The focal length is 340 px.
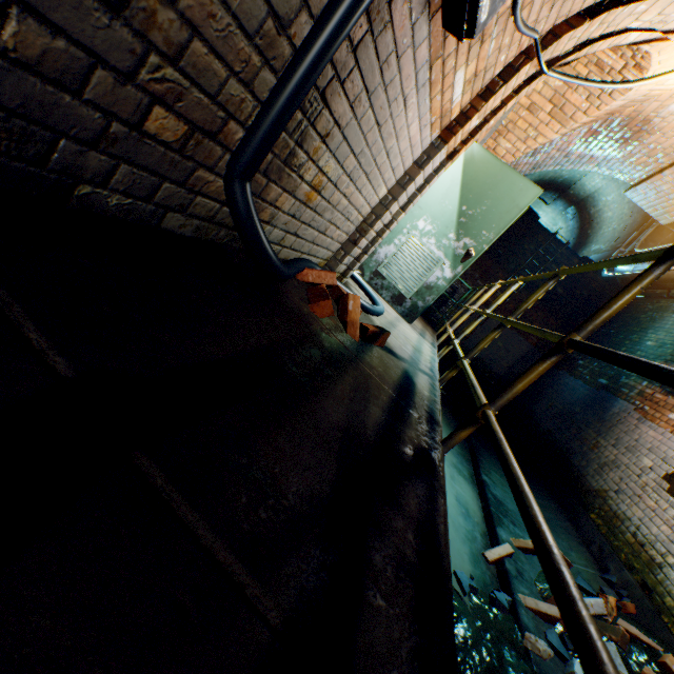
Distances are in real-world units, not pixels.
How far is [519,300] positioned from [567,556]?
7.80 metres

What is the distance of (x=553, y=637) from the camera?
2670 millimetres

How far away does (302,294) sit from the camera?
6.25ft

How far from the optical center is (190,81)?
0.90 meters

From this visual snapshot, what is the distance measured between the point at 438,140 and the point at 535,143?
2538 millimetres

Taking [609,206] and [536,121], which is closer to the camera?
[536,121]

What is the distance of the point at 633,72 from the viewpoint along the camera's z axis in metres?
3.18

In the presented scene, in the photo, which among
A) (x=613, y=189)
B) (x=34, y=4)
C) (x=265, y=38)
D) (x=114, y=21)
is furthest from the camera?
(x=613, y=189)

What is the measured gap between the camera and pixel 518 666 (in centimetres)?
224

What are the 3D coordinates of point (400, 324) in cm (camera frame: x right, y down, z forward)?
(72, -14, 382)

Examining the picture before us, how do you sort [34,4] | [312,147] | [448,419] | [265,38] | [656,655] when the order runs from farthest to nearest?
[448,419] > [656,655] > [312,147] > [265,38] > [34,4]

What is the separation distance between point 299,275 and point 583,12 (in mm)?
2639

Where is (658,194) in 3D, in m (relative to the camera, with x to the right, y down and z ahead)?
(4.81, -2.13, 5.04)

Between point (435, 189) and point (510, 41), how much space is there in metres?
2.13

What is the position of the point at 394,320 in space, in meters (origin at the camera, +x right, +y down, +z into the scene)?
(0.63, -0.18, 3.72)

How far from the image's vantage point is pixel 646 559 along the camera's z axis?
3762mm

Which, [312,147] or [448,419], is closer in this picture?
[312,147]

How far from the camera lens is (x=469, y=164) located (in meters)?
4.11

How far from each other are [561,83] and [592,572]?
5.50 m

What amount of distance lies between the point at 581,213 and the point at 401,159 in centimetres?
2043

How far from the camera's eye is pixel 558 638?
268cm

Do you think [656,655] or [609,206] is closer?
[656,655]

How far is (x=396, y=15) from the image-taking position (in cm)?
127
